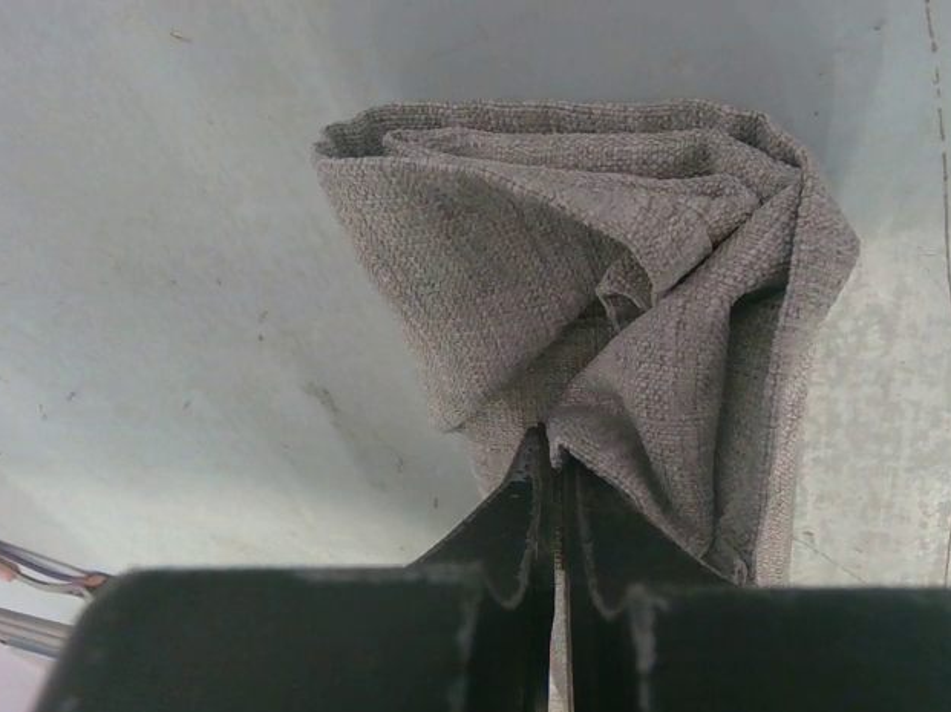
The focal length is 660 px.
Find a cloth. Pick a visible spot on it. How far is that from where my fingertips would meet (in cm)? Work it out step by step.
Where the fingertips would meet: at (560, 443), depth ≈ 14.9 cm
Cloth: at (578, 245), depth ≈ 12.1 cm
Forward = object depth − fingertip depth = 12.1 − 14.9 = -2.8 cm
Right of the fingertips ≈ 0.4 cm
Down from the fingertips ≈ -3.9 cm
Distance = √(forward² + right² + down²) = √((-2.8)² + 0.4² + (-3.9)²) = 4.8 cm
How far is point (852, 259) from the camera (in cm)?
11.0
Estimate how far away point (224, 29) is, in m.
0.127
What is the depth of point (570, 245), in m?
0.122
